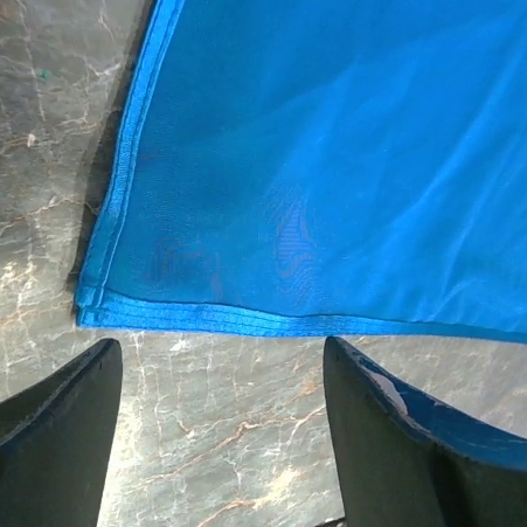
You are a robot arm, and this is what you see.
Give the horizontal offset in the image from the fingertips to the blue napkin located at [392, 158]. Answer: 81 millimetres right
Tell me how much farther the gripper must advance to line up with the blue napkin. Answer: 115 millimetres
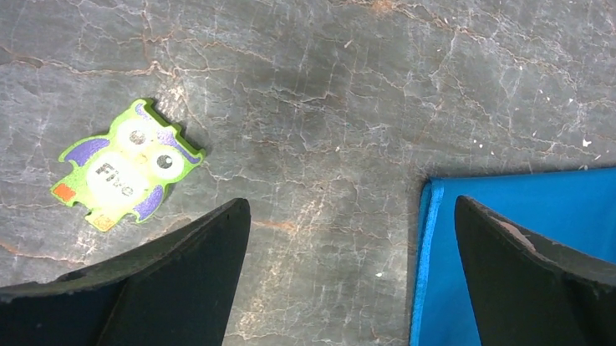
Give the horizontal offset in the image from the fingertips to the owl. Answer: 123 millimetres left
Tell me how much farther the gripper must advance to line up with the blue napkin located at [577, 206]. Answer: 97 millimetres
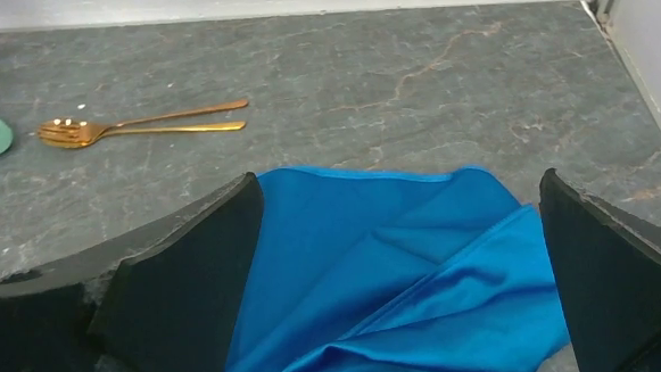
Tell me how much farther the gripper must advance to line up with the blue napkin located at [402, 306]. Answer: 54 millimetres
